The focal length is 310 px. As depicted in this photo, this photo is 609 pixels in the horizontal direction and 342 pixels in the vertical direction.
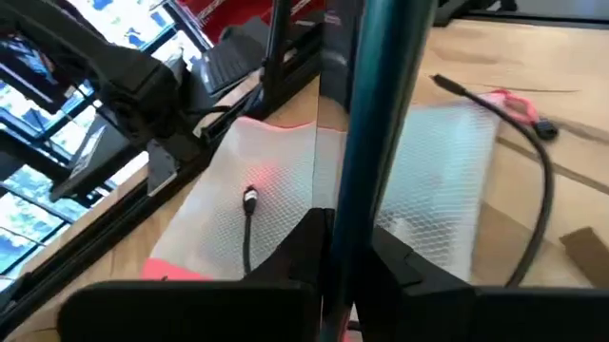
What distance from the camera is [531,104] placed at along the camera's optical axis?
10.25 inches

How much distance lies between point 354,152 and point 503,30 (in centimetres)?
38.5

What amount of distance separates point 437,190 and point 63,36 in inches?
16.85

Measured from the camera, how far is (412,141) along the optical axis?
0.285 meters

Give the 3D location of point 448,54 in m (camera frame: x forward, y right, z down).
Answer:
(0.364, 0.169, -0.142)

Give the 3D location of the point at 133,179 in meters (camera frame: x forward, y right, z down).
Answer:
(0.593, -0.336, 0.010)

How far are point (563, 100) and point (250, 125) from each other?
33.7 centimetres

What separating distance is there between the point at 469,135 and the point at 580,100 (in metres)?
0.088

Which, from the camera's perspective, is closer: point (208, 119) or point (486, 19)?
point (486, 19)

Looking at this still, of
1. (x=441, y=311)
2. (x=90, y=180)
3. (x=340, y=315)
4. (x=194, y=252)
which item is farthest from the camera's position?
(x=90, y=180)

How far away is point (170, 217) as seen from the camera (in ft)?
1.438

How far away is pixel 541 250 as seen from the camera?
0.194 metres

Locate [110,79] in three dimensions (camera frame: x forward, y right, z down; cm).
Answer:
(35.6, -22.9, -11.0)

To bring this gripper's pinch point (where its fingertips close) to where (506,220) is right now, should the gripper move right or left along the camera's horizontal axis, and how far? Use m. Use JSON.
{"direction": "right", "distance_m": 0.131}

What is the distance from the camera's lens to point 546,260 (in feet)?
0.620

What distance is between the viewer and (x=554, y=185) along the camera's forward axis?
0.215 meters

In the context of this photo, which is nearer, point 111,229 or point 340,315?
point 340,315

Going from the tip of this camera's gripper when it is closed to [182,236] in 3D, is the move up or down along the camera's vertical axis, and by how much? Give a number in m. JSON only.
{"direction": "down", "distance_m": 0.053}

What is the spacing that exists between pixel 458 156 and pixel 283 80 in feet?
0.953

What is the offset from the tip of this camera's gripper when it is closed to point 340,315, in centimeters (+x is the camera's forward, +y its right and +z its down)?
(-2.5, -0.1, 2.0)

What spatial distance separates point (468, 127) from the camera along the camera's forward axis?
10.49 inches

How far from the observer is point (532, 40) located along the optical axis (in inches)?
12.33

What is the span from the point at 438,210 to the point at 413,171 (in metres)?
0.046

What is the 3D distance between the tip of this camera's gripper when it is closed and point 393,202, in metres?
0.150

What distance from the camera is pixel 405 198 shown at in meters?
0.246

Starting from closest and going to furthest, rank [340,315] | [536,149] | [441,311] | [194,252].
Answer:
[441,311] → [340,315] → [536,149] → [194,252]
